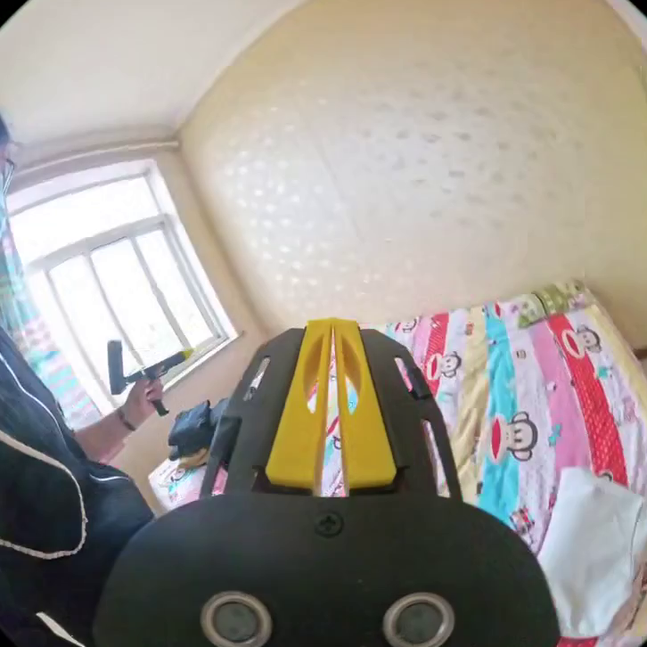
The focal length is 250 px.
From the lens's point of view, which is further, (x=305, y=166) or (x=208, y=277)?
(x=208, y=277)

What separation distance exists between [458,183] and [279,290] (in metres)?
1.71

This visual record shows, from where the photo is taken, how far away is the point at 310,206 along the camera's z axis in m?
1.73

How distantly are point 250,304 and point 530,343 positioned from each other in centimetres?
242.2

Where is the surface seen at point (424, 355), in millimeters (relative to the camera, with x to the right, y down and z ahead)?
(553, 171, 1283)

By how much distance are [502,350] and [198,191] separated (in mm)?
2873

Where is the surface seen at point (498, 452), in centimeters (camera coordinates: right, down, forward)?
(54.9, 39.9, 59.7)

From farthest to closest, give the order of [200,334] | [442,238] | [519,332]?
[200,334] > [442,238] > [519,332]

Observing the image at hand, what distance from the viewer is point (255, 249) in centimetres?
219.5

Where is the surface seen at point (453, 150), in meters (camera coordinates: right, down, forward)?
(0.732, -0.989, 1.099)

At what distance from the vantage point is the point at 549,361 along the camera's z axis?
0.77 metres

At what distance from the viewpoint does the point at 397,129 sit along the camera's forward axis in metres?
1.19

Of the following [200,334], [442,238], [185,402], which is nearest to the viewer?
[442,238]

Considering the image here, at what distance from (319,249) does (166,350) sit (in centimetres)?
165.5

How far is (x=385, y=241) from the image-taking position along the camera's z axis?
5.187 feet

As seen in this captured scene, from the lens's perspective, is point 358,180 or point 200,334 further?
point 200,334

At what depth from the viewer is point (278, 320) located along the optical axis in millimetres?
2502

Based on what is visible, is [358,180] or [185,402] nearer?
[358,180]

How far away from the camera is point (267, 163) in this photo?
5.620 feet

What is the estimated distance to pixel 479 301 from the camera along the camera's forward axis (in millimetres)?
1423

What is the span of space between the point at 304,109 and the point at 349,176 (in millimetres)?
624

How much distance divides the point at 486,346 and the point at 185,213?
2694mm

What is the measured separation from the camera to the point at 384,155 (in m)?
1.31
